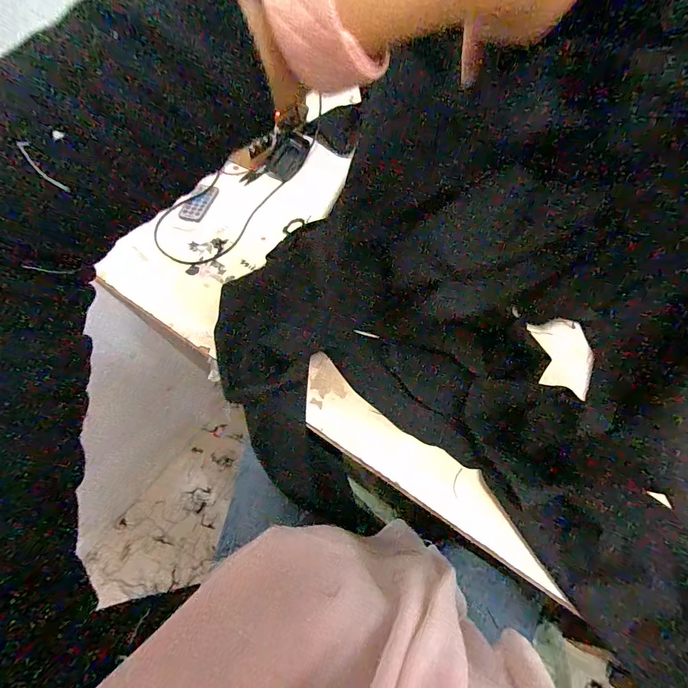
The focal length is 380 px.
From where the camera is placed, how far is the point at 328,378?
49.5 centimetres

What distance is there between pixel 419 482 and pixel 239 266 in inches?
15.60

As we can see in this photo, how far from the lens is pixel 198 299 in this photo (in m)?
0.54

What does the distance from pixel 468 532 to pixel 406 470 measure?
0.09m

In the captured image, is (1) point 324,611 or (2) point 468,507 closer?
(1) point 324,611

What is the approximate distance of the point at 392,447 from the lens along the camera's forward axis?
1.485 feet

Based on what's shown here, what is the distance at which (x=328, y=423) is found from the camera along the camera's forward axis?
1.512 ft

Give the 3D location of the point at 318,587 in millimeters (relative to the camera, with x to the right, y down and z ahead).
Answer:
(-14, 130, 202)

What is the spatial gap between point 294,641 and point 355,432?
291 mm

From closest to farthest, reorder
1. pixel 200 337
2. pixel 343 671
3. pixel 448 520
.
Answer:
pixel 343 671, pixel 448 520, pixel 200 337

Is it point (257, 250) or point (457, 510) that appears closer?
point (457, 510)

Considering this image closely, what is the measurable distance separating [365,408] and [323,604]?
0.954 feet

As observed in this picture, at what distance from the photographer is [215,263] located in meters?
0.58

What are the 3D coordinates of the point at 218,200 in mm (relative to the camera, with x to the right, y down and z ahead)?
(-210, -240, 636)

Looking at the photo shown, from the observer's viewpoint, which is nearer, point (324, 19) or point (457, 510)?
point (324, 19)

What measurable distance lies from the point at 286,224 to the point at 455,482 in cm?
45.8

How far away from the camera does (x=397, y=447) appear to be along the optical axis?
454 millimetres

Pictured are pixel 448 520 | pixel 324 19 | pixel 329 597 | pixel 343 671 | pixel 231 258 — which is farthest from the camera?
pixel 231 258

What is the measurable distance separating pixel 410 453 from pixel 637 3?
468 millimetres

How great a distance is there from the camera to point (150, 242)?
582mm

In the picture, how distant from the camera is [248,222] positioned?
62.1 cm

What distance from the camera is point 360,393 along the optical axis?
494mm

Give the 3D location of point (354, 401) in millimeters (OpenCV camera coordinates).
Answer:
(13, 74, 484)
